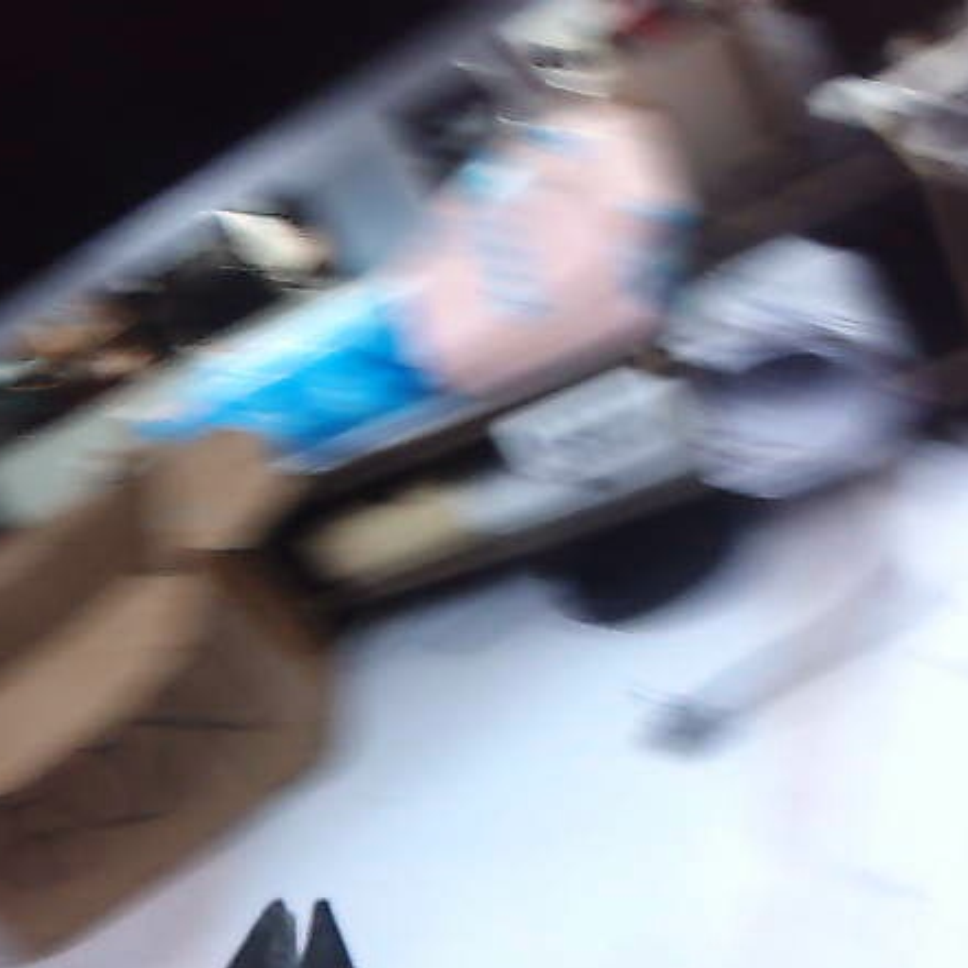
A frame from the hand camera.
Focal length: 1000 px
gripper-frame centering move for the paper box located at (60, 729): Left 12 centimeters, then down 18 centimeters
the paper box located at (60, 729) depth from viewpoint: 38 centimeters
